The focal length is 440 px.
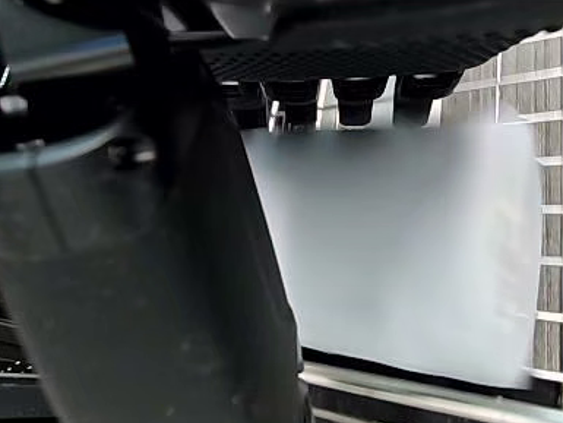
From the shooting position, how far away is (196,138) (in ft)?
0.18

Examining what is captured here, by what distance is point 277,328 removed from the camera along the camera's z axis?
0.07 meters

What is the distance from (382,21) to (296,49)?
1.4 cm

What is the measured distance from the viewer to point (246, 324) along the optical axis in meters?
0.06

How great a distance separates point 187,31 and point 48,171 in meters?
0.03

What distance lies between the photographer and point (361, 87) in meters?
0.12

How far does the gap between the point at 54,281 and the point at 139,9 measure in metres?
0.03

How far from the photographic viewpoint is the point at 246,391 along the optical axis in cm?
6.3

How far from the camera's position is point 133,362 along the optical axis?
56mm

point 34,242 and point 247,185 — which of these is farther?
point 247,185

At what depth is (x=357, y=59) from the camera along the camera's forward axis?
86mm

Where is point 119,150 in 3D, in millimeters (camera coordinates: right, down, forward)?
(-17, -6, 48)

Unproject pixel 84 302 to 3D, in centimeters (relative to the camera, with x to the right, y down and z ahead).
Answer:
(-2.2, 1.0, 5.2)

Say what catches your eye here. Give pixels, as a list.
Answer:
- cup [410, 242]

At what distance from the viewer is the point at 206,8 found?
5.2 centimetres
